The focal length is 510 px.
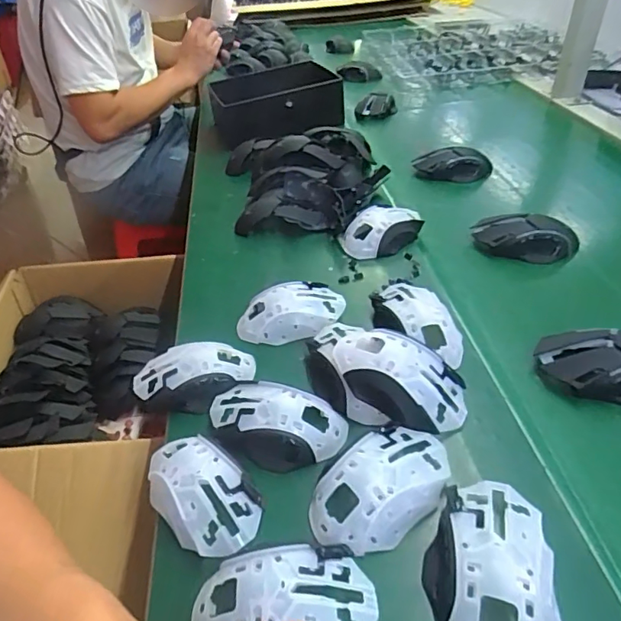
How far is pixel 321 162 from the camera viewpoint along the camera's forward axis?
76.5 centimetres

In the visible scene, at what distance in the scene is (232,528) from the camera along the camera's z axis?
373 millimetres

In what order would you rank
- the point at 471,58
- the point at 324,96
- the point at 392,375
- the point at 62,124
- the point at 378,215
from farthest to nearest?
1. the point at 471,58
2. the point at 62,124
3. the point at 324,96
4. the point at 378,215
5. the point at 392,375

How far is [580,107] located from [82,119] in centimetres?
97.0

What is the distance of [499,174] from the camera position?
81.6 centimetres

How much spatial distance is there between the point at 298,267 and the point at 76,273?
42.1 centimetres

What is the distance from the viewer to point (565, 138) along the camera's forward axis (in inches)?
36.68

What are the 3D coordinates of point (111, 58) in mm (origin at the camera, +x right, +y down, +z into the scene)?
(-415, -526, 975)

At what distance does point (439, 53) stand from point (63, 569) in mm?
1355

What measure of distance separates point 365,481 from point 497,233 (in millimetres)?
386

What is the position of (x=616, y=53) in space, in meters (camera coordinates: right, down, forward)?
(0.616, -0.532, 1.093)

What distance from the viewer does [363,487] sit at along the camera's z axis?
38.3cm

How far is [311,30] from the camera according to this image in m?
1.746

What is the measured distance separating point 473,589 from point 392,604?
0.183ft

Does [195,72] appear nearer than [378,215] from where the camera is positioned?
No

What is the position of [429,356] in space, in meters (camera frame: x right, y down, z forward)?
(0.098, 0.037, 0.459)

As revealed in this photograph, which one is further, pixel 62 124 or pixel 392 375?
pixel 62 124

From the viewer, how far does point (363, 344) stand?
1.529ft

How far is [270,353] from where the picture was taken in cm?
53.5

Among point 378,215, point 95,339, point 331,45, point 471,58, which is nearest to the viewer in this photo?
point 378,215

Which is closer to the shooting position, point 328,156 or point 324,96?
point 328,156

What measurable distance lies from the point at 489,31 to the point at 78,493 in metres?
1.528

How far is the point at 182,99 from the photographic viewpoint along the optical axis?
4.528 ft
